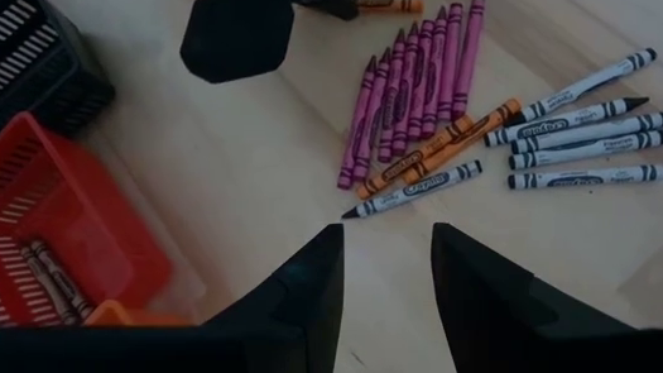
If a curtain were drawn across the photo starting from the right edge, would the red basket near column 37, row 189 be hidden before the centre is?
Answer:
no
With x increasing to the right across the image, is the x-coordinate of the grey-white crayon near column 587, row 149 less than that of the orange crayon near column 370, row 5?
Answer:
no
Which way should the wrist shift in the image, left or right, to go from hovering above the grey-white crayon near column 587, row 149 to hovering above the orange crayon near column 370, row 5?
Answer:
left
